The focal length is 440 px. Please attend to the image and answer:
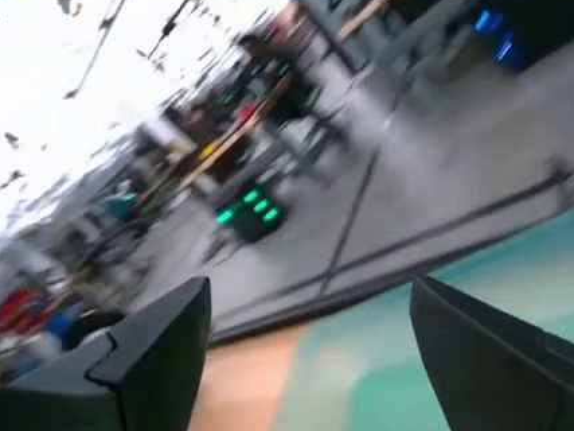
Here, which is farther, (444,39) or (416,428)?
(444,39)

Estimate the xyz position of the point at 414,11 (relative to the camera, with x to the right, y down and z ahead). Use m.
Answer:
(0.813, -1.300, 2.811)

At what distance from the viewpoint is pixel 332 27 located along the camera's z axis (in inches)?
131.56

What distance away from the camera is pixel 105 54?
426.3 cm

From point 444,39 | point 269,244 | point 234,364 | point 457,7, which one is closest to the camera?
point 234,364

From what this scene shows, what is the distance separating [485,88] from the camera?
110.04 inches

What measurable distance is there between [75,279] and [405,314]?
5.226 meters

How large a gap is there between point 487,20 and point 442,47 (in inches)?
17.92

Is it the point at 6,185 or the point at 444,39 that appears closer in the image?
the point at 444,39

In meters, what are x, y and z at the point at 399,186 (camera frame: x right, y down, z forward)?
(0.688, -0.176, 2.692)

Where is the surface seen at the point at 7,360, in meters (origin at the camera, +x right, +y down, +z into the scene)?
(-3.095, 1.600, 4.695)

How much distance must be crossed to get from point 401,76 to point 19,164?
3956 millimetres

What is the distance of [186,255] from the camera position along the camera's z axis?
5.281 m

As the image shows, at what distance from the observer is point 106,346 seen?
0.068 metres

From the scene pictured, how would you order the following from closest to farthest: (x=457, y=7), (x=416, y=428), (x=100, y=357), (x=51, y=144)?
(x=100, y=357) < (x=416, y=428) < (x=457, y=7) < (x=51, y=144)

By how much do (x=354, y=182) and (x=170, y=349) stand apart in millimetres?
3289

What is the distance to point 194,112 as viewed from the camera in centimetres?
409.6

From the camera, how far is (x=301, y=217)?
3.568 metres

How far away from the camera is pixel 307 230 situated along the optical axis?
328.0 cm

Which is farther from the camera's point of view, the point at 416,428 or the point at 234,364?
the point at 234,364

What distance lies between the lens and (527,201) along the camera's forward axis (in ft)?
5.766

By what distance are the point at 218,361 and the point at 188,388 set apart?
609 millimetres

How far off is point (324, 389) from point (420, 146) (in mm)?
2731
